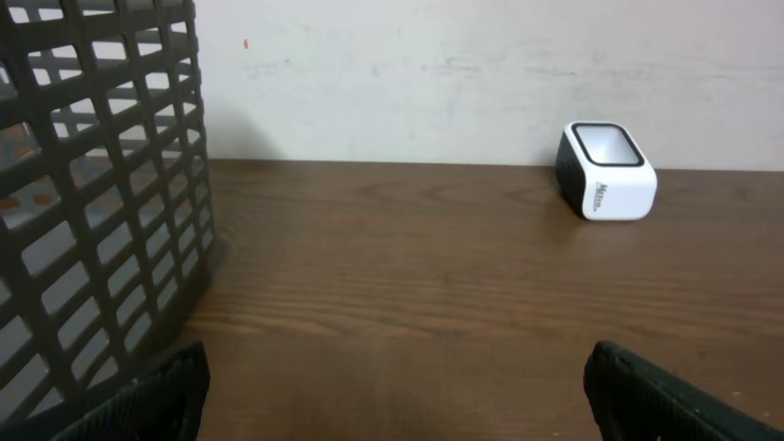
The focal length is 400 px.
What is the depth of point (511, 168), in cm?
61.2
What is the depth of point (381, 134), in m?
0.573
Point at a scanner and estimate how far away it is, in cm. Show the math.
Pixel: (606, 173)
Edge pixels: (555, 170), (654, 170)
Apparent span = 654 - 555 = 99 px
Actual span ≈ 11.6 cm
Depth = focal length · actual span / apparent span = 400 · 11.6 / 99 = 46.9 cm
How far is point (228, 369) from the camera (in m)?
0.289
